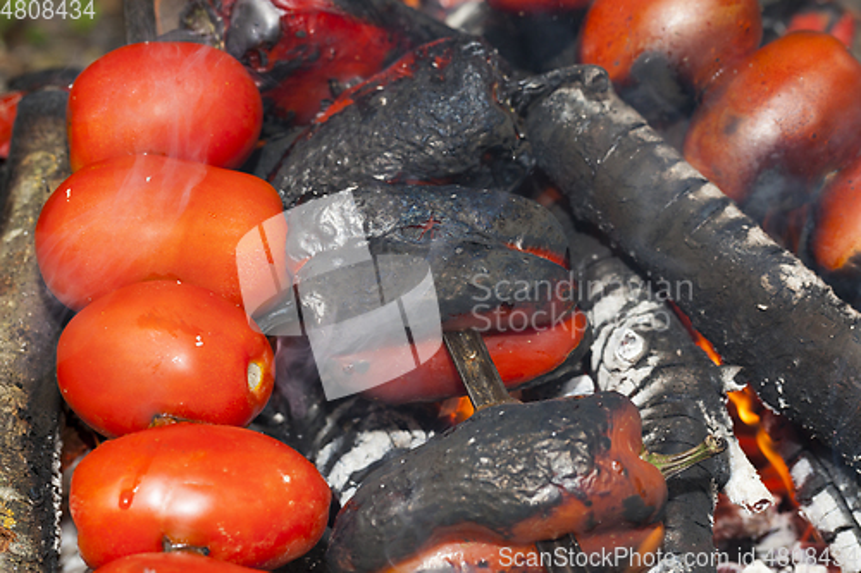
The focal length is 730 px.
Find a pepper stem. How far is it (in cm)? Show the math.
Location: (686, 456)
Edge pixels: (653, 465), (725, 444)
Span in pixels = √((725 - 653)² + (465 - 444)²) = 75 px
Real span ≈ 2.1 cm
Depth = focal length · real span / span in pixels = 730 · 2.1 / 75 = 20.4 cm
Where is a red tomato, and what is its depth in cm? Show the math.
Location: (197, 496)
Edge pixels: (69, 492), (328, 499)
Span in pixels = √((328 - 69)² + (499 - 492)²) = 259 px
Real span ≈ 6.9 cm
Depth = focal length · real span / span in pixels = 730 · 6.9 / 259 = 19.4 cm
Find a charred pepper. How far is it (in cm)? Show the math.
Location: (512, 486)
Edge pixels: (336, 520), (705, 451)
Span in pixels = √((705 - 336)² + (520 - 451)²) = 375 px
Real span ≈ 10.0 cm
Depth = focal length · real span / span in pixels = 730 · 10.0 / 375 = 19.5 cm
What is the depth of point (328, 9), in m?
0.296
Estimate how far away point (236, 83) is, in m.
0.271
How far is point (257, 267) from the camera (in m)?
0.239
